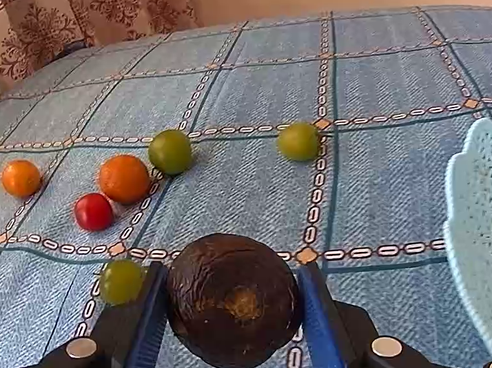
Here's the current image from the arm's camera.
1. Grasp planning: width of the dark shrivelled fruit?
3.7 cm.
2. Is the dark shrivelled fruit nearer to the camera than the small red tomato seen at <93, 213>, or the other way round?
The dark shrivelled fruit.
